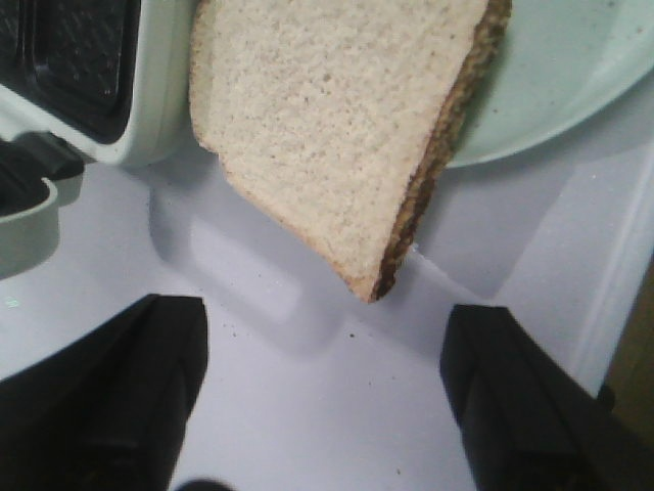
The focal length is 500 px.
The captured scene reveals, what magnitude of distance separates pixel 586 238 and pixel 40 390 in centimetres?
15.5

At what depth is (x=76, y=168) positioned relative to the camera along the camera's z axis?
253 mm

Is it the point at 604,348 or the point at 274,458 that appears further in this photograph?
the point at 274,458

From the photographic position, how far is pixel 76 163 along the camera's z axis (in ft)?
0.828

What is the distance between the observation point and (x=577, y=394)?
0.265 ft

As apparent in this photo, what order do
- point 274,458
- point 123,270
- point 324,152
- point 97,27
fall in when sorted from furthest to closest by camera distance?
point 123,270 → point 274,458 → point 97,27 → point 324,152

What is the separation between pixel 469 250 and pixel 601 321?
0.049 meters

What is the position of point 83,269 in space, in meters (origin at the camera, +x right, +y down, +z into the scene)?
(-0.197, 0.038, 0.407)

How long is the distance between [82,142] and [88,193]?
14.7cm

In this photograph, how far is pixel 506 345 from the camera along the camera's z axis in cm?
9.6

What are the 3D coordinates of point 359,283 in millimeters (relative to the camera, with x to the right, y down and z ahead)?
(11, 22, 178)

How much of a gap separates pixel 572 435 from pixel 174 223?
279 mm

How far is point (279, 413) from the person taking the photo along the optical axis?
0.268 m

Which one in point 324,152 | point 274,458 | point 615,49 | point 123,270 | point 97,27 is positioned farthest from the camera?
point 123,270

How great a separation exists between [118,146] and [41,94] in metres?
0.094

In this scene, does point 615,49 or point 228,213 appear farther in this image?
point 228,213

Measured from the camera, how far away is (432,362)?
206 millimetres

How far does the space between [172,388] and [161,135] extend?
176 millimetres

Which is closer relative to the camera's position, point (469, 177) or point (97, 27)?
point (469, 177)

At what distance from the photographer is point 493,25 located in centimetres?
14.3

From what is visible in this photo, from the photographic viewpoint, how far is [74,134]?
26.1 centimetres

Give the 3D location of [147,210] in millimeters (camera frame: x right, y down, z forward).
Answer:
(-120, -8, 335)

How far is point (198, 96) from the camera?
0.768 feet
